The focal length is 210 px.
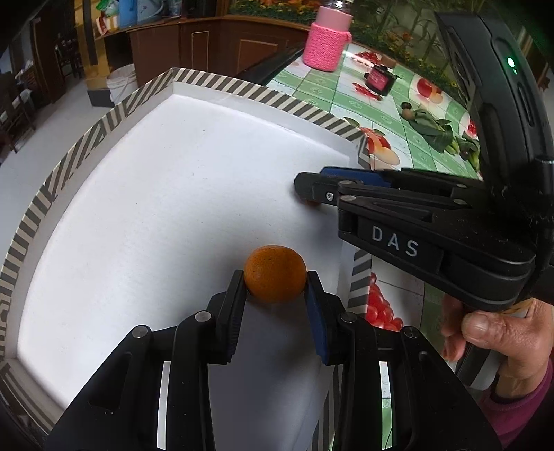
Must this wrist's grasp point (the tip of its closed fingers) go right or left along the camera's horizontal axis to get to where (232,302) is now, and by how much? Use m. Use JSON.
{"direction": "left", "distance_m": 0.018}

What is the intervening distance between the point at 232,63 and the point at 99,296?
56.62 inches

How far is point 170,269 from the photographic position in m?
0.122

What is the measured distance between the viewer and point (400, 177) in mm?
127

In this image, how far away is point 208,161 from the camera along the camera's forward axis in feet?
0.544

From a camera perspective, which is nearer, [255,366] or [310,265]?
[255,366]

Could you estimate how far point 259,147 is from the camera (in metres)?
0.185

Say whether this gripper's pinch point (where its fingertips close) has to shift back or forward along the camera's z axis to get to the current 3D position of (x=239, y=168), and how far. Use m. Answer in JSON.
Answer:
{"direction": "forward", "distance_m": 0.039}

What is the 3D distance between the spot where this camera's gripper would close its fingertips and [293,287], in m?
0.028

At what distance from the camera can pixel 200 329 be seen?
0.229ft

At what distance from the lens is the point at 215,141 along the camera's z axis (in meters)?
0.178

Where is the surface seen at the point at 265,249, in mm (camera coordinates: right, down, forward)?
(-5, 12, 113)

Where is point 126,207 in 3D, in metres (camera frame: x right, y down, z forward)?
(-0.111, -0.015, 0.131)

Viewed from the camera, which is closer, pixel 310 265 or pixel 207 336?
pixel 207 336

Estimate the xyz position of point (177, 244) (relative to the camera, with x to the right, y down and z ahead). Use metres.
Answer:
(-0.064, 0.012, 0.130)

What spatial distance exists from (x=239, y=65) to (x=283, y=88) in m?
1.143

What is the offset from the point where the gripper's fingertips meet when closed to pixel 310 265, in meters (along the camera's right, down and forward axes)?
(0.025, -0.008, 0.014)

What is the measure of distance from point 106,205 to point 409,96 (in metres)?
0.655

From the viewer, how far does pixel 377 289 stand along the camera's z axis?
0.153m

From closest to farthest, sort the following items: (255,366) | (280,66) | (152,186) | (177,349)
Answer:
(177,349) → (255,366) → (152,186) → (280,66)

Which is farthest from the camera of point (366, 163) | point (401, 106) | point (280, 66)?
point (401, 106)

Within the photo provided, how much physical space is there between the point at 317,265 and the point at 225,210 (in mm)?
76

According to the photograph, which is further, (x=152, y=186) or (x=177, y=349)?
(x=152, y=186)

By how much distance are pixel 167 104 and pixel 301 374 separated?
276 millimetres

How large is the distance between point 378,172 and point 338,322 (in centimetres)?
10.6

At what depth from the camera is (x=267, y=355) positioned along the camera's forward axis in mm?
112

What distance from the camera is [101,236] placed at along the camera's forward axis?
11.6 cm
